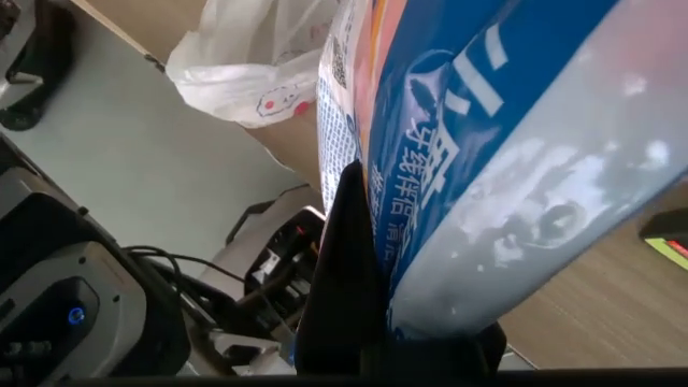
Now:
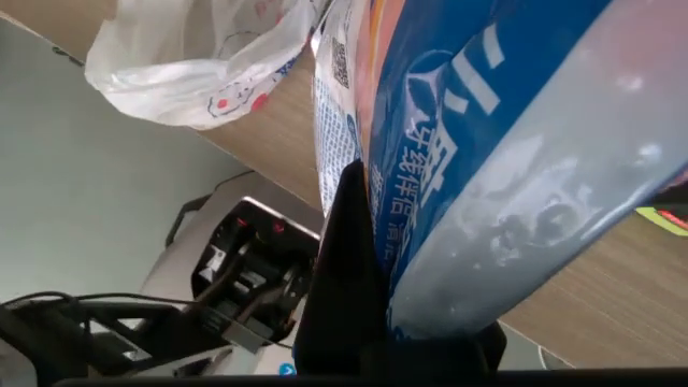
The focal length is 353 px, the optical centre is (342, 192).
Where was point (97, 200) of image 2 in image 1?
[151, 197]
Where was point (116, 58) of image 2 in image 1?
[192, 60]
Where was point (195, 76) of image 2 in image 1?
[250, 78]
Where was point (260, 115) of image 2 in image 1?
[302, 121]
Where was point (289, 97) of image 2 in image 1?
hidden
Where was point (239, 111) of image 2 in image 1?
[283, 114]
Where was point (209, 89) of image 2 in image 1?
[259, 90]
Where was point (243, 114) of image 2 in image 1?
[287, 117]
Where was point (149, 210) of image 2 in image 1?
[194, 212]
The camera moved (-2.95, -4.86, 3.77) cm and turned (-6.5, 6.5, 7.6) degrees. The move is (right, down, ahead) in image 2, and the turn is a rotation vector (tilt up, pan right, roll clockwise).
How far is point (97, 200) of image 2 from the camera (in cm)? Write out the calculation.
Match in image 1: (151, 197)
Lens distortion: small
With the camera's turn undone = (151, 197) rotated by (6.5, -6.5, -7.6) degrees = (95, 186)
Parallax in y = 186 - 200 = -14 px
Pixels from centre = 186 - 192 = -6 px
Depth = (focal length * move down - pixels from centre * move ahead) / parallax = (353 * (-4.86) - (-6) * 3.77) / (-14) = (-1715.58 - (-22.62)) / (-14) = -1692.96 / (-14) = 120.9 cm
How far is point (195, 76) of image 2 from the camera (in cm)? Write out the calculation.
Match in image 1: (250, 78)
Lens distortion: small
With the camera's turn undone = (250, 78) rotated by (6.5, -6.5, -7.6) degrees = (182, 44)
Parallax in y = 44 - 76 = -32 px
Pixels from centre = 44 - 192 = -148 px
Depth = (focal length * move down - pixels from centre * move ahead) / parallax = (353 * (-4.86) - (-148) * 3.77) / (-32) = (-1715.58 - (-557.96)) / (-32) = -1157.62 / (-32) = 36.2 cm
